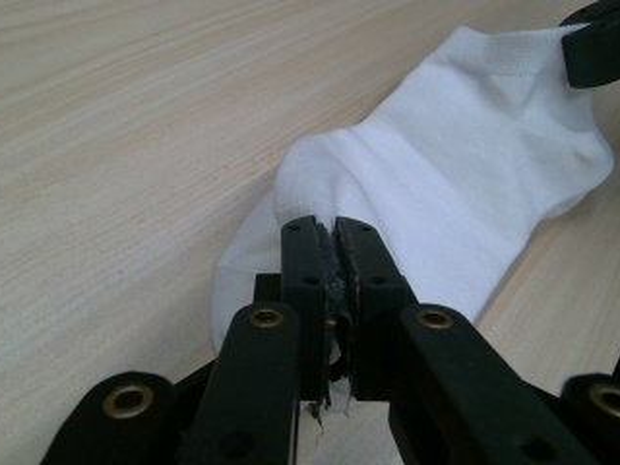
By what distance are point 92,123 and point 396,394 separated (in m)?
0.14

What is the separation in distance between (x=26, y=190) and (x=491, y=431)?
14.7 cm

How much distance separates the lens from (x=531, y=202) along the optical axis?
18.0cm

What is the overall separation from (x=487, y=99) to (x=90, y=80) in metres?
0.17

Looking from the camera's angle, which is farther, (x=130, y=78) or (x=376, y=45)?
(x=376, y=45)

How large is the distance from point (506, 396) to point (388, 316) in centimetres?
2.6

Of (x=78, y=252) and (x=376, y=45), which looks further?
(x=376, y=45)

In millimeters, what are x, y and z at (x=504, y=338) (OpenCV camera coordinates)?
(71, 38, 156)

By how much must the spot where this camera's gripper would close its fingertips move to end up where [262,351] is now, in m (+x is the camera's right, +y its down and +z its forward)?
(-0.011, 0.010, -0.051)

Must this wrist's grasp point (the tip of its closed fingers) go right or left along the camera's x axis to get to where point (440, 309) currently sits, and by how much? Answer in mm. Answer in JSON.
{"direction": "right", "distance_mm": 18}

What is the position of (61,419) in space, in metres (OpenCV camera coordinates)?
(-0.065, 0.049, 0.106)

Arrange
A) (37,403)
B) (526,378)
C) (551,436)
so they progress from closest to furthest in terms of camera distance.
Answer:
(551,436), (37,403), (526,378)

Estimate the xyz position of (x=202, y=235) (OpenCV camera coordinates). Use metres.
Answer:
(-0.037, 0.001, 0.143)

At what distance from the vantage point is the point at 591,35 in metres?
0.16

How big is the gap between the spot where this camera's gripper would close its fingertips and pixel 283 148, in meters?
0.07

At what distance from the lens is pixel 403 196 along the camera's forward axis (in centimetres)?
16.4

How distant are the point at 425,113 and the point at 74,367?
0.16 m

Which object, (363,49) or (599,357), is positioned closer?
(599,357)

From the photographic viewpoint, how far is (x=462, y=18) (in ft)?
0.88

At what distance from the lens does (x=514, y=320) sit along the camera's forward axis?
0.16 m

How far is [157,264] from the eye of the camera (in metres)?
0.13

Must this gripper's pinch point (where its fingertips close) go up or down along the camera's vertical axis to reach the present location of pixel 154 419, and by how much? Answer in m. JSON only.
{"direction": "down", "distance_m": 0.017}

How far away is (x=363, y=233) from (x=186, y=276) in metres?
0.07

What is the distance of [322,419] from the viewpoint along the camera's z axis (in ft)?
0.40

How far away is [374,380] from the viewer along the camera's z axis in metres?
0.08

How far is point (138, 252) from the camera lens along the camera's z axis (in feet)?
0.44

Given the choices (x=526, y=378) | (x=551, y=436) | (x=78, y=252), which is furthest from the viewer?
(x=526, y=378)
